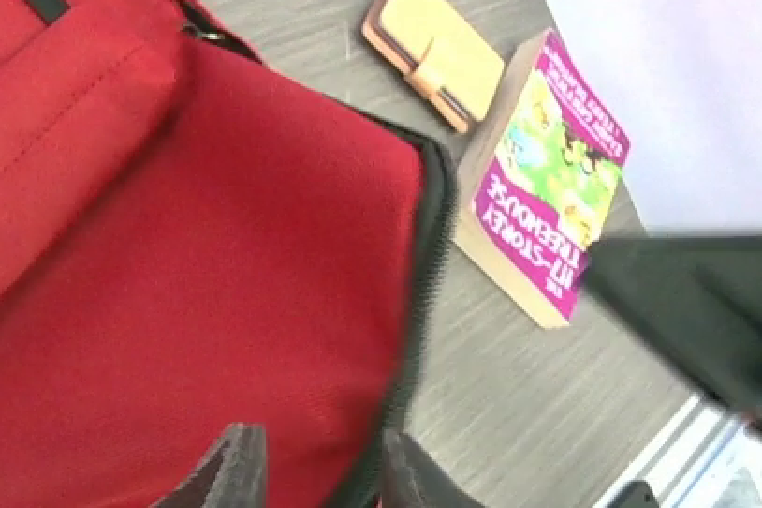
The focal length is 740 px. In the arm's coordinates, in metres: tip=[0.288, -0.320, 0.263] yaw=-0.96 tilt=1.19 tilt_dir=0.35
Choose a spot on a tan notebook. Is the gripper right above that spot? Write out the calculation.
Tan notebook: pixel (435, 45)
Going straight down, the gripper lands at: (108, 478)
Error right in the image ≈ 0.222 m
Error up in the image ≈ 0.305 m
Image right, in the arm's axes = (cos(yaw), sin(yaw)) = (cos(-0.96), sin(-0.96)) = (0.574, -0.819)
Image up, in the arm's axes = (-sin(yaw), cos(yaw)) = (0.819, 0.574)
Move = error right × image right + error up × image up = 0.222 × (0.574, -0.819) + 0.305 × (0.819, 0.574) = (0.377, -0.007) m
New position = tip + move = (0.288, -0.320) + (0.377, -0.007) = (0.665, -0.327) m
Distance to move = √(0.377² + (-0.007)²) = 0.377 m
Lined up (within 0.02 m)? 0.377 ≥ 0.02, so no
